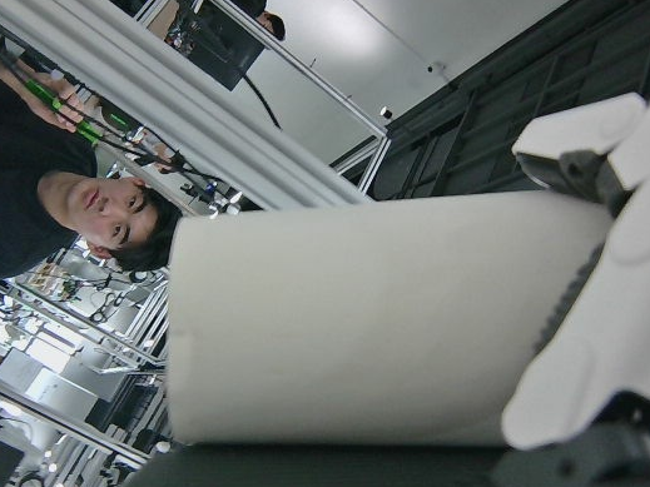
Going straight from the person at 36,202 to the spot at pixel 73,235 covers 4.7 inches.
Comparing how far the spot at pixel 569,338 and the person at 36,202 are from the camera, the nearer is the spot at pixel 569,338.
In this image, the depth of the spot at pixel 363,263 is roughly 4.3 inches.
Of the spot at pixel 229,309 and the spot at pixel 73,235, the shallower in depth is the spot at pixel 229,309.
